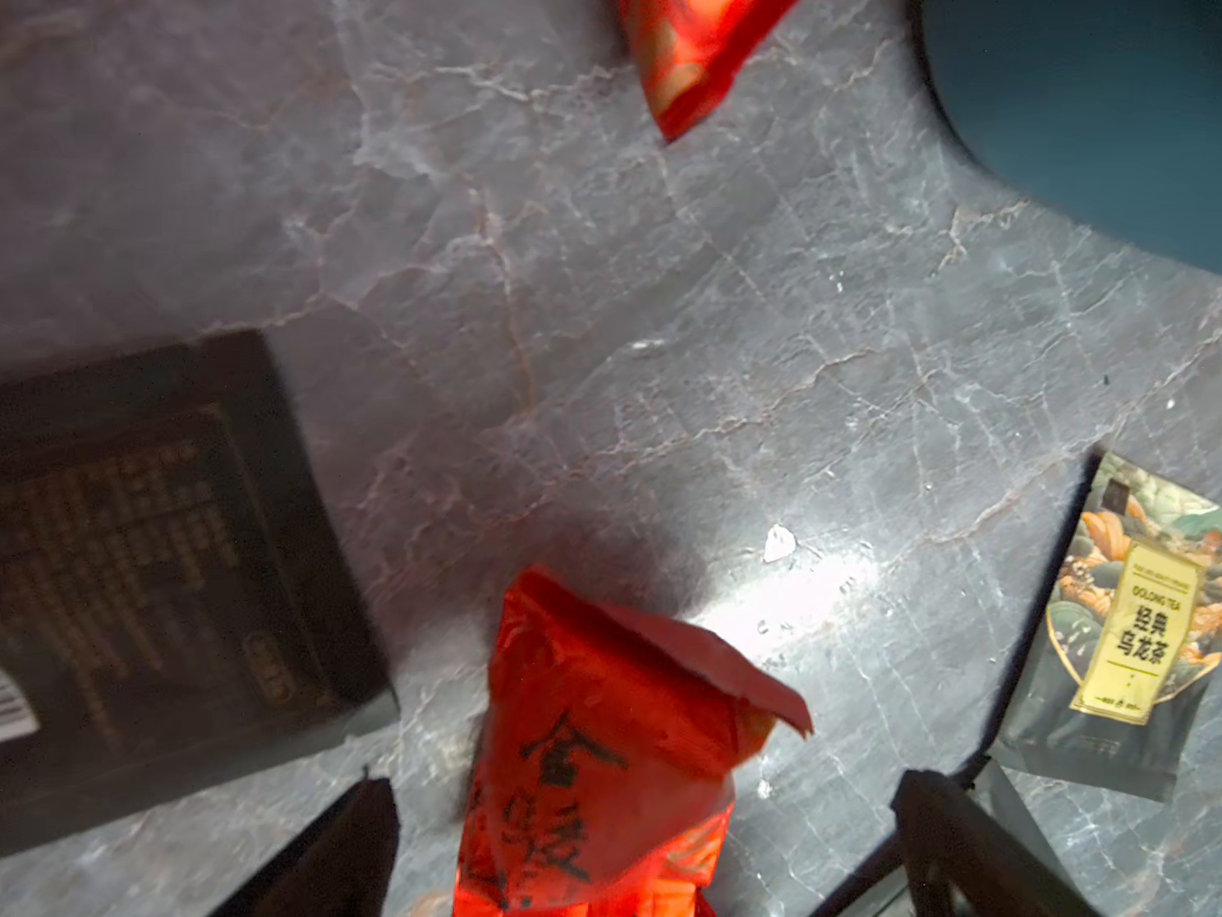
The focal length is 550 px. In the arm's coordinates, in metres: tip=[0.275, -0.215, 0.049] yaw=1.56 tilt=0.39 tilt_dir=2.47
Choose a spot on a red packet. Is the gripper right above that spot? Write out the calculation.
Red packet: pixel (630, 707)
Going straight down, the gripper lands at: (649, 802)
Offset right in the picture ~ -0.005 m
Offset up in the picture ~ 0.022 m
Picture right, in the arm's axes = (cos(yaw), sin(yaw)) = (cos(1.56), sin(1.56)) = (0.011, 1.000)
Picture up, in the arm's axes = (-sin(yaw), cos(yaw)) = (-1.000, 0.011)
Move = offset right * picture right + offset up * picture up = -0.005 * (0.011, 1.000) + 0.022 * (-1.000, 0.011) = (-0.022, -0.005) m
Goal = tip + move = (0.275, -0.215) + (-0.022, -0.005) = (0.253, -0.220) m
Distance to move = sqrt((-0.022)**2 + (-0.005)**2) = 0.023 m
Lined up (within 0.02 m)? 0.023 >= 0.02, so no
